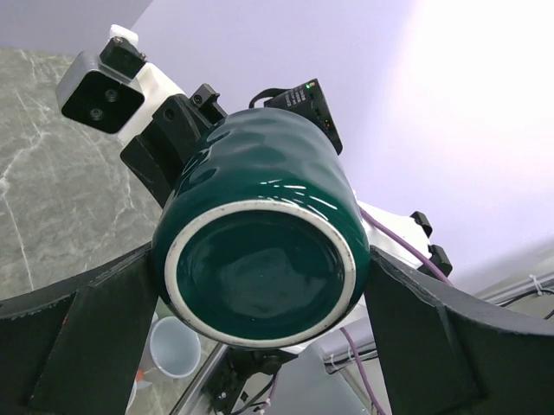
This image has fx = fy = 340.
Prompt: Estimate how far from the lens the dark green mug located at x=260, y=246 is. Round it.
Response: about 0.12m

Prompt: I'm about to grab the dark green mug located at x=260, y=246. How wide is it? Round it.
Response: about 0.07m

